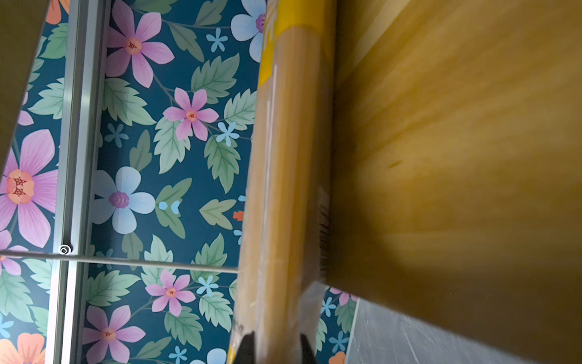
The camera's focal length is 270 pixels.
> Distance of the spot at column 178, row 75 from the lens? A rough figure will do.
360 mm
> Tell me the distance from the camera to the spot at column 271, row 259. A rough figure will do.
73 mm
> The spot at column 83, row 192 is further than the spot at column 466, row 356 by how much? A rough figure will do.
95 mm
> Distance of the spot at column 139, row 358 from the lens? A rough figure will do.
388 mm
